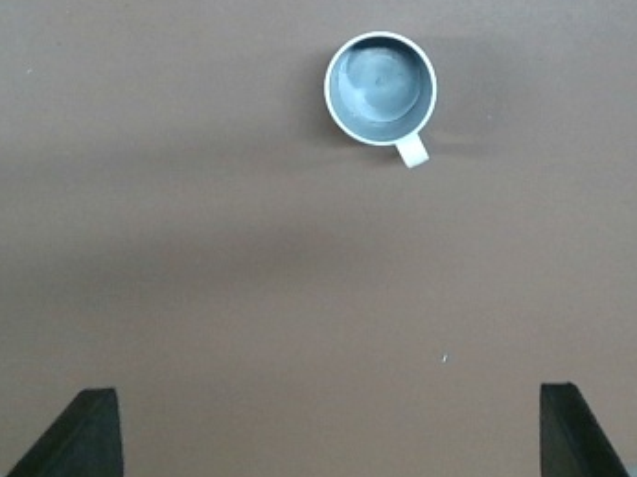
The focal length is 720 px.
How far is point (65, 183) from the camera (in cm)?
63.1
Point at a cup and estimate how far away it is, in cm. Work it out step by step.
Position in the image: (382, 80)
Opposite edges: (373, 145), (388, 32)
Apparent size = sqrt((388 - 373)**2 + (145 - 32)**2) = 114 px
True size ~ 9.4 cm
Depth = focal length * true size / apparent size = 720 * 9.4 / 114 = 59.4 cm
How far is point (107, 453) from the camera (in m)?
0.144
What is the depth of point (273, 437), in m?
0.664
